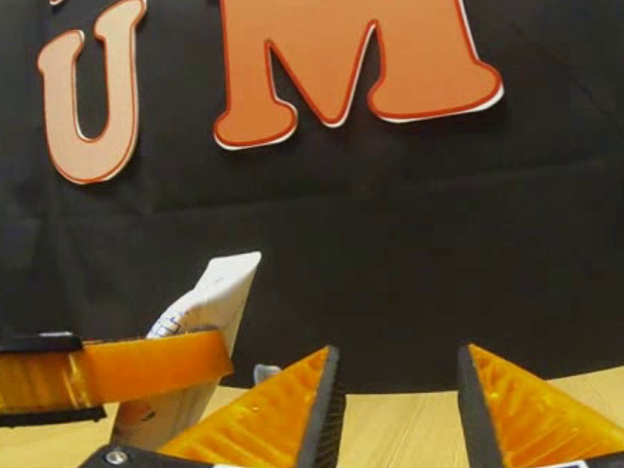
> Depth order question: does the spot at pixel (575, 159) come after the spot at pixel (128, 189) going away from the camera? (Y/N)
N.
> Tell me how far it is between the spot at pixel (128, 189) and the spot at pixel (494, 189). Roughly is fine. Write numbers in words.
Fifty-three centimetres.
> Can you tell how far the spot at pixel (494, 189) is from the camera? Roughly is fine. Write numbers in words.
Forty-eight centimetres.
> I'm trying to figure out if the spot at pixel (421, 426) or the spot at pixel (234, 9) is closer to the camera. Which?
The spot at pixel (421, 426).
